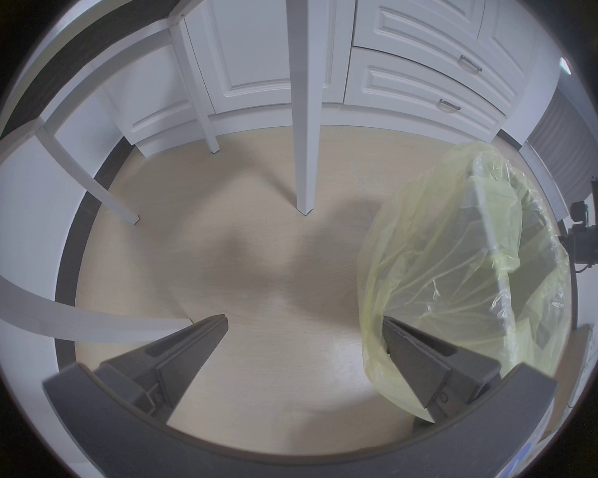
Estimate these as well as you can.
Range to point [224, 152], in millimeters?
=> About 436 millimeters.
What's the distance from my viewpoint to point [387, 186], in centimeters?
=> Depth: 36.9 centimeters.
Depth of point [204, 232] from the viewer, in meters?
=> Roughly 0.324 meters.
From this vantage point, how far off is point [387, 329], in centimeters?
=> 7.9 centimeters, roughly.
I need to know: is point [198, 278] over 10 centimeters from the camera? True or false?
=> True.
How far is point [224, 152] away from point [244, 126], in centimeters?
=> About 13.0 centimeters apart.
